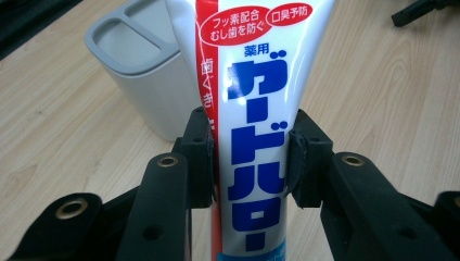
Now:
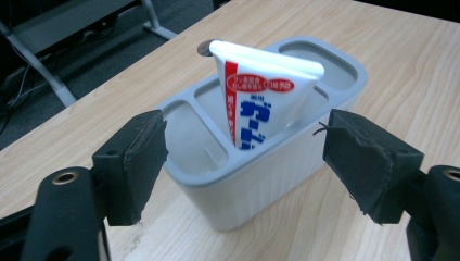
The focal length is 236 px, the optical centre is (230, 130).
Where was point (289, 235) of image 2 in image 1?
hidden
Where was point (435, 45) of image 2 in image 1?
out of view
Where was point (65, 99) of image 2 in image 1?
out of view
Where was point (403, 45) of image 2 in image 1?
out of view
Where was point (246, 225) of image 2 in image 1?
hidden
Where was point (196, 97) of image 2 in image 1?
[129, 16]
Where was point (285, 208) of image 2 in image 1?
hidden
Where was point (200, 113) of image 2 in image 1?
[131, 27]
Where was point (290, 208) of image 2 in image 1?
hidden
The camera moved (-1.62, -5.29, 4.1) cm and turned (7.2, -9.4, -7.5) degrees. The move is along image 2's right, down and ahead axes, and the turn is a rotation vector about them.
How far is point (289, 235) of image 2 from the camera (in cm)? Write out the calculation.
Match in image 1: hidden, so can't triangulate
Estimated depth ≈ 20.9 cm
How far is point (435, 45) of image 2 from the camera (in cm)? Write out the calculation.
Match in image 1: out of view, so can't triangulate
Estimated depth ≈ 33.0 cm
